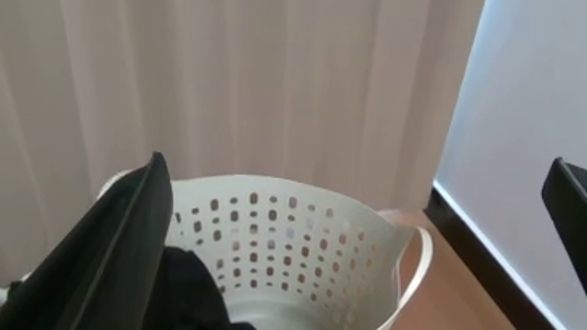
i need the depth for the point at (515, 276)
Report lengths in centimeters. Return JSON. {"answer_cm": 105.7}
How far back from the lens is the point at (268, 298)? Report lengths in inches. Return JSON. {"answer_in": 40.3}
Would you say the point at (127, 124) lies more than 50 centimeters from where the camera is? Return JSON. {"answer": true}
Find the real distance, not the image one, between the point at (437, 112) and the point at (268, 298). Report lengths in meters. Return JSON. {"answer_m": 0.542}
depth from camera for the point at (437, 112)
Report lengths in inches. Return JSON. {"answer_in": 45.3}
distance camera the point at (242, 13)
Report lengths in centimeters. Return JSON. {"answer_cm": 90.4}
